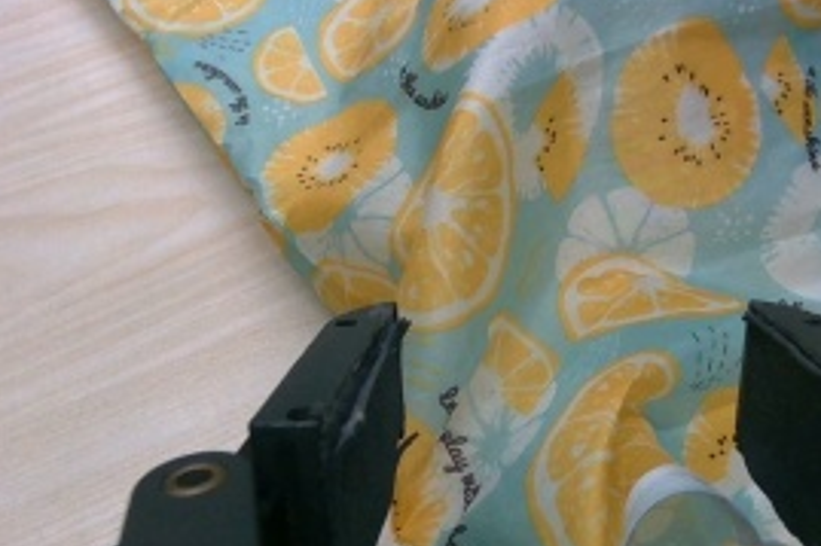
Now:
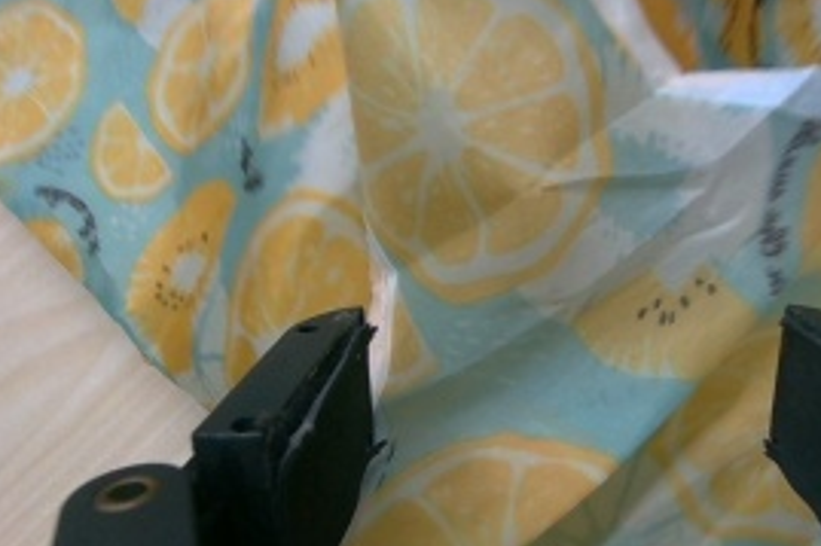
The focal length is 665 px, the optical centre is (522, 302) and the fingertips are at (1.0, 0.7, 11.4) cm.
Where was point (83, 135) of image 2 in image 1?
[251, 39]
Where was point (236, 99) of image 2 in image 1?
[400, 39]
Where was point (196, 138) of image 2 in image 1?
[356, 71]
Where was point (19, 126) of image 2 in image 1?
[192, 12]
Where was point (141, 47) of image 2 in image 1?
out of view
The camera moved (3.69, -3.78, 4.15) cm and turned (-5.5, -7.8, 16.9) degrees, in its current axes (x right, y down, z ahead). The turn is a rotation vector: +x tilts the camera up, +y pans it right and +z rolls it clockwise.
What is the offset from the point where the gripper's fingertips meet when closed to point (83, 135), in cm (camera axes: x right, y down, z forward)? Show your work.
Same point in image 1: (251, 39)
Lens distortion: small
Without the rotation = (251, 39) rotated by (5.5, 7.8, -16.9) degrees = (271, 57)
Shift in x = 271 − 83 = 188 px
Pixels from centre = 271 − 522 = -251 px
Depth = (focal length × move right − pixels from centre × move ahead) ÷ shift = (665 × 3.69 − (-251) × 4.15) ÷ 188 = (2453.85 − (-1041.65)) ÷ 188 = 3495.5 ÷ 188 = 18.6 cm
Right of the camera = (x − centre x) × depth ÷ focal length = (83 − 522) × 18.6 ÷ 665 = -12.3 cm
Down from the camera = (y − centre y) × depth ÷ focal length = (135 − 302) × 18.6 ÷ 665 = -4.7 cm
From the fingertips = (right, down, depth) − fingertips = (-12.3, -4.7, 18.6) − (1.0, 0.7, 11.4) = (-13.3, -5.4, 7.2) cm
Would closing now pinch that exact spot? no
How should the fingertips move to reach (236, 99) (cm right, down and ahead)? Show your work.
Same point in image 1: (400, 39)
Lens distortion: small
Without the rotation = (400, 39) rotated by (5.5, 7.8, -16.9) degrees = (406, 5)
Shift in x = 406 − 236 = 170 px
Pixels from centre = 406 − 522 = -116 px
Depth = (focal length × move right − pixels from centre × move ahead) ÷ shift = (665 × 3.69 − (-116) × 4.15) ÷ 170 = (2453.85 − (-481.4)) ÷ 170 = 2935.25 ÷ 170 = 17.3 cm
Right of the camera = (x − centre x) × depth ÷ focal length = (236 − 522) × 17.3 ÷ 665 = -7.4 cm
Down from the camera = (y − centre y) × depth ÷ focal length = (99 − 302) × 17.3 ÷ 665 = -5.3 cm
From the fingertips = (right, down, depth) − fingertips = (-7.4, -5.3, 17.3) − (1.0, 0.7, 11.4) = (-8.4, -6.0, 5.9) cm
Would closing now pinch that exact spot? no
